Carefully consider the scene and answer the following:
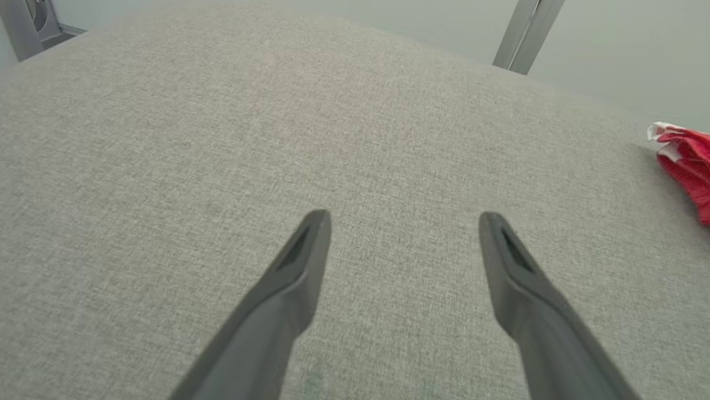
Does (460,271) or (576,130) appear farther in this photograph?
(576,130)

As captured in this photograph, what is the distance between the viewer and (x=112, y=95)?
0.255 meters

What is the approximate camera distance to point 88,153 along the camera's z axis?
0.214m

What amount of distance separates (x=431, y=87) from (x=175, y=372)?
27.7 cm

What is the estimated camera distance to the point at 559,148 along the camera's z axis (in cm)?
28.3

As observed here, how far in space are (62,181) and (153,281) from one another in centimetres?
8.2

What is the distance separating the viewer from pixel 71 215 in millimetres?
186

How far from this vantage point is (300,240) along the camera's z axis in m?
0.094

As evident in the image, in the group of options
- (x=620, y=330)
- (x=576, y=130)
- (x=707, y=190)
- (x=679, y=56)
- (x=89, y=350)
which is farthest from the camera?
(x=679, y=56)

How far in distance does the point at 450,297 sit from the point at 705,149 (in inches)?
9.44

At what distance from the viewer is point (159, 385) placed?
0.473 feet

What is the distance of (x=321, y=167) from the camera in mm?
227

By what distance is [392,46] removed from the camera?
0.379 meters

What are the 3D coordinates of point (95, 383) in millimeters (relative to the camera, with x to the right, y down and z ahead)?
(-96, 68, 142)

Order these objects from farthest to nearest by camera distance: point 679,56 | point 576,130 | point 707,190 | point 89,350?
point 679,56 > point 576,130 > point 707,190 > point 89,350

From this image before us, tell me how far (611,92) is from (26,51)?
3.529 ft

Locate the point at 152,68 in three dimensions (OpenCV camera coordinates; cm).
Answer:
(-14.7, -9.6, 28.3)

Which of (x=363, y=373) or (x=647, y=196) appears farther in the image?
(x=647, y=196)

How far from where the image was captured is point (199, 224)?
191mm

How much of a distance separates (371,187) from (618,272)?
0.155m

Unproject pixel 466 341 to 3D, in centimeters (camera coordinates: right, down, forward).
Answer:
(5.2, 6.5, 16.6)

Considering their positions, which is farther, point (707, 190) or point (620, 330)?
point (707, 190)

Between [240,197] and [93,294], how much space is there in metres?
0.076
